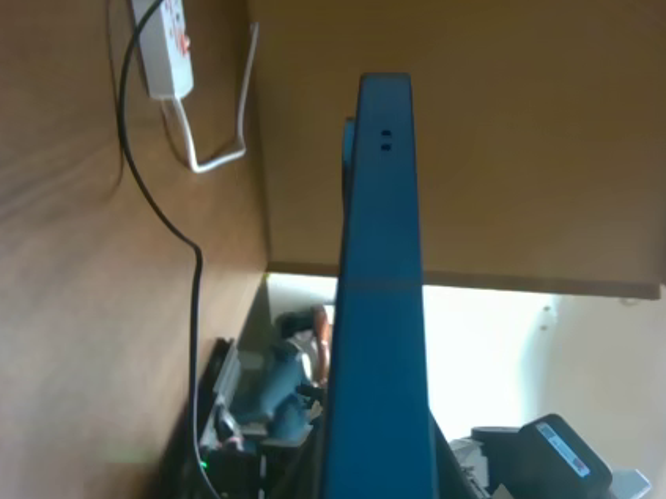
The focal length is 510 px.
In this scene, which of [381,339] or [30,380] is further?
[30,380]

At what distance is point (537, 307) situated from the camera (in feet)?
9.658

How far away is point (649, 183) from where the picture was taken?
0.855 meters

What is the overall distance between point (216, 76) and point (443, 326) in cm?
262.5

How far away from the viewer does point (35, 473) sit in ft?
1.146

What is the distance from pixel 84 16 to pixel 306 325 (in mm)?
2552

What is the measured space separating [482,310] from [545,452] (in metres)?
2.877

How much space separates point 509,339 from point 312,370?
1237mm

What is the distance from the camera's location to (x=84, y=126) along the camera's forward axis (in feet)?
1.294

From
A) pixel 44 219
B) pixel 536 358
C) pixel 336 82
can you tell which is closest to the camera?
pixel 44 219

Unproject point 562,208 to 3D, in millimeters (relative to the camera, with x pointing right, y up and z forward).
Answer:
(425, 76, 903)

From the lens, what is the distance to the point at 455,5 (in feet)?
2.540

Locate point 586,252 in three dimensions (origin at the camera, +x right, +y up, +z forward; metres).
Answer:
(0.490, -0.006, 0.941)

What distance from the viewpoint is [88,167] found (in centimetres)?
40.0

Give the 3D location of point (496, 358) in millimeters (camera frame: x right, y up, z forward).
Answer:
(1030, -681, 3124)

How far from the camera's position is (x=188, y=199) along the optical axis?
1.968ft

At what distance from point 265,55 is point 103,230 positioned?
0.540 meters

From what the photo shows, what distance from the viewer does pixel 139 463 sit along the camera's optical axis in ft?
1.613

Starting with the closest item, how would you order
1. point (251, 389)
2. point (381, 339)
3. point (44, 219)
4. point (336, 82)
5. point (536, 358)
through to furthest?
point (381, 339)
point (44, 219)
point (336, 82)
point (251, 389)
point (536, 358)

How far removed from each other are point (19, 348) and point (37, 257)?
57 mm

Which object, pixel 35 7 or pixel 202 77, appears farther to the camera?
pixel 202 77

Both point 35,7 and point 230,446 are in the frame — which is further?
point 230,446

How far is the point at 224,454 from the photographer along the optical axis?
0.575m
